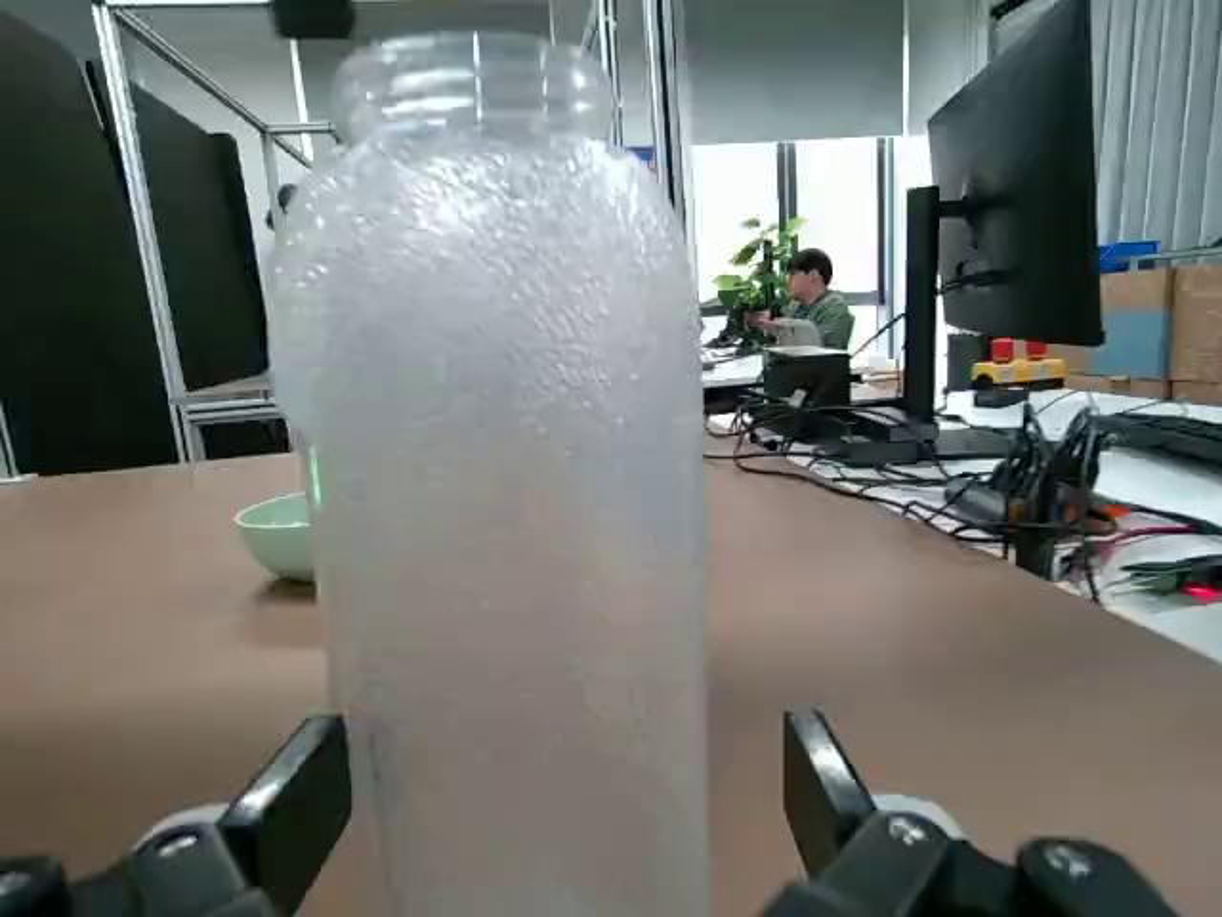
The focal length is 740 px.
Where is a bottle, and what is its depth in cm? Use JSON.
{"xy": [485, 333], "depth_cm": 12.6}
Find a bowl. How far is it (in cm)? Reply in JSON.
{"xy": [281, 543], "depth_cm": 56.0}
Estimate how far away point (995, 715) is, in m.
0.348
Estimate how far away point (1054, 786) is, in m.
0.295
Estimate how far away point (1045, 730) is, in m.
0.332
